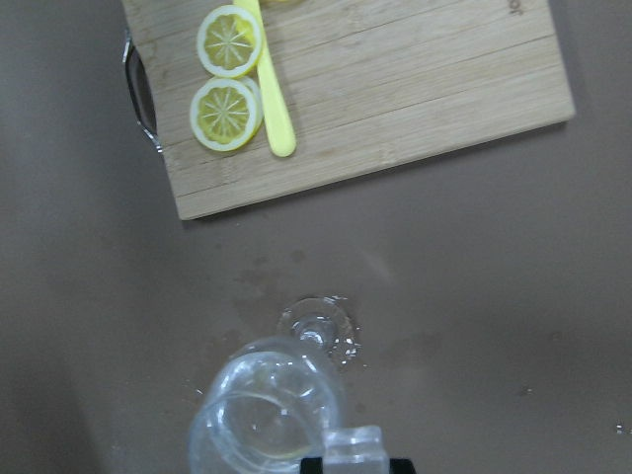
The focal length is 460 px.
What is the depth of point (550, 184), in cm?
36.4
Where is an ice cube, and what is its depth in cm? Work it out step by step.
Position in the image: (355, 444)
Edges: (325, 449), (384, 449)
Size in the image = 384 - 325 = 59 px
True size: about 2.0 cm
Distance = focal length * true size / size in the image = 460 * 2.0 / 59 = 15.6 cm
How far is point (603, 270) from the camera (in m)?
0.362
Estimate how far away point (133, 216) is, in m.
0.421
